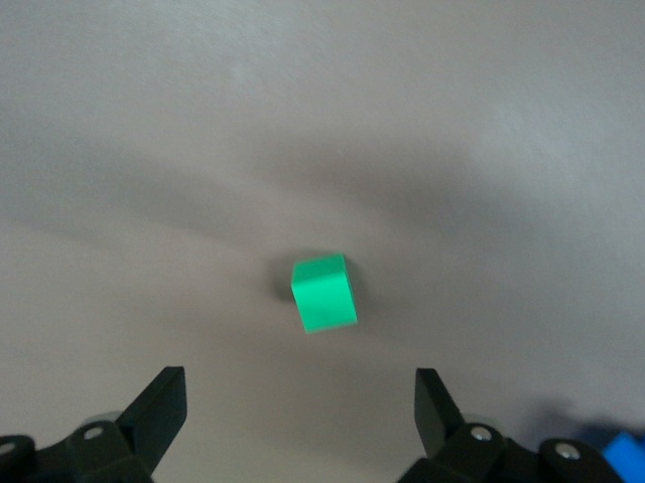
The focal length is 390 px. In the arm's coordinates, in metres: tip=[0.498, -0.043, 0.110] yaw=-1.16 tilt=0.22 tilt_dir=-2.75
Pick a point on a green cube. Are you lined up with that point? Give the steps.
Green cube: pixel (320, 287)
Spot straight below the gripper: (308, 311)
Offset right in the picture ~ 0.008 m
Offset up in the picture ~ 0.016 m
Picture right, in the arm's axes = (cos(yaw), sin(yaw)) = (cos(-1.16), sin(-1.16)) = (0.399, -0.917)
Picture up, in the arm's axes = (-sin(yaw), cos(yaw)) = (0.917, 0.399)
Move = offset right * picture right + offset up * picture up = 0.008 * (0.399, -0.917) + 0.016 * (0.917, 0.399) = (0.018, -0.001) m
New position = tip + move = (0.498, -0.043) + (0.018, -0.001) = (0.516, -0.044) m
Distance to move = sqrt(0.018**2 + (-0.001)**2) = 0.018 m
Lined up (within 0.02 m)? 0.018 < 0.02, so yes
